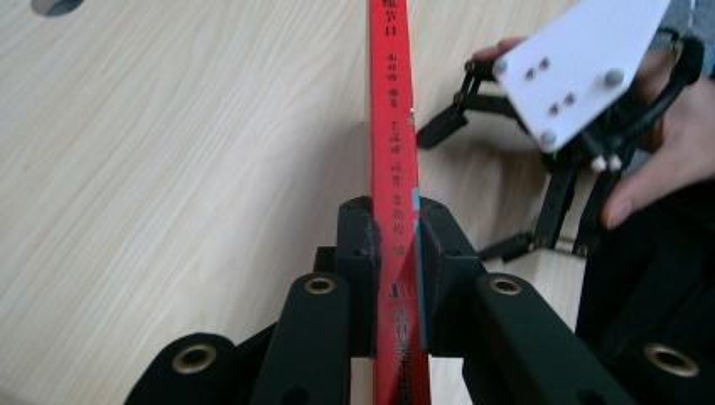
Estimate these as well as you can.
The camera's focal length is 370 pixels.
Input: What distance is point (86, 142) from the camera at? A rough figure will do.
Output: Roughly 29 cm.
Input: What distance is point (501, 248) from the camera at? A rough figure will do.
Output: Roughly 23 cm.
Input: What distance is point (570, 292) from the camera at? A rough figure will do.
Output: Roughly 25 cm.
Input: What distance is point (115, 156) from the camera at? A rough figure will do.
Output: Roughly 29 cm.
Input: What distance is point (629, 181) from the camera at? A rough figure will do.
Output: Roughly 20 cm.
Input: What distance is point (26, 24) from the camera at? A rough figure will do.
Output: Roughly 34 cm.
